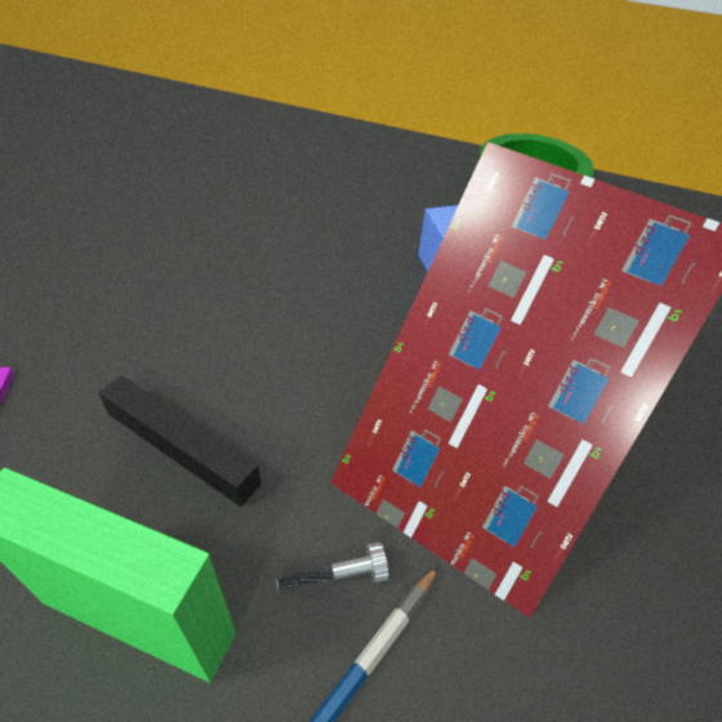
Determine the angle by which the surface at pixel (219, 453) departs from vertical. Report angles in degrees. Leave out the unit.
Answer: 90
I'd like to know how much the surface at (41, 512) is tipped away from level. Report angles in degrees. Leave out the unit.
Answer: 0
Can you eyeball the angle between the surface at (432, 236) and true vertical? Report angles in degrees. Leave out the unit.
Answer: 0
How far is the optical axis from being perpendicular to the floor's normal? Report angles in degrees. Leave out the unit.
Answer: 47
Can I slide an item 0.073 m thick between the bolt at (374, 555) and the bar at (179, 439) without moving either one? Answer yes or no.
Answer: No
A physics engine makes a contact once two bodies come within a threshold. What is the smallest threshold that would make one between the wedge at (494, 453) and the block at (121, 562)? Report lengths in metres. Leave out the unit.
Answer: 0.093
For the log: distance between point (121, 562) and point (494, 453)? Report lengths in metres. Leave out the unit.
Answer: 0.180
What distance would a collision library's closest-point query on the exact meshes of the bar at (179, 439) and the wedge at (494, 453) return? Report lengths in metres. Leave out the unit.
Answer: 0.040
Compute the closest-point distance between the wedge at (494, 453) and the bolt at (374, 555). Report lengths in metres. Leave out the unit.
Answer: 0.019
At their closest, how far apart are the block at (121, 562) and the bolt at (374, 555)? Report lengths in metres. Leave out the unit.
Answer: 0.025
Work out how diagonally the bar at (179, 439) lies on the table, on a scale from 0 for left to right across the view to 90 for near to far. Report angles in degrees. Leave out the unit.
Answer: 34
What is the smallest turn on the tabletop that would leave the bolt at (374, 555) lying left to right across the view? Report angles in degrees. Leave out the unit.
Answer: 14
